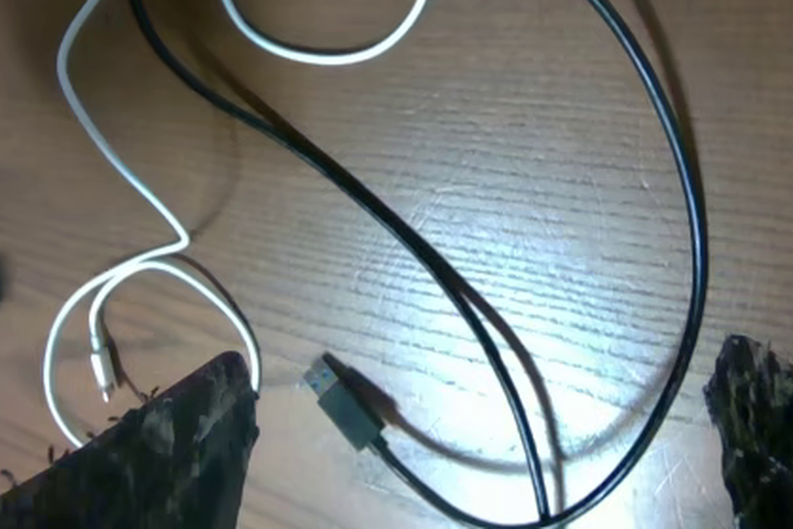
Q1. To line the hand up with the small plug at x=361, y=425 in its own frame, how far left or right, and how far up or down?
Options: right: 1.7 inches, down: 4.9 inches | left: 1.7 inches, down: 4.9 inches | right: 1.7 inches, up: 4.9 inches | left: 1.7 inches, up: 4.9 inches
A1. left: 1.7 inches, down: 4.9 inches

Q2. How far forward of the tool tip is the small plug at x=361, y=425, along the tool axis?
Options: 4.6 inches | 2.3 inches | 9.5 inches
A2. 4.6 inches

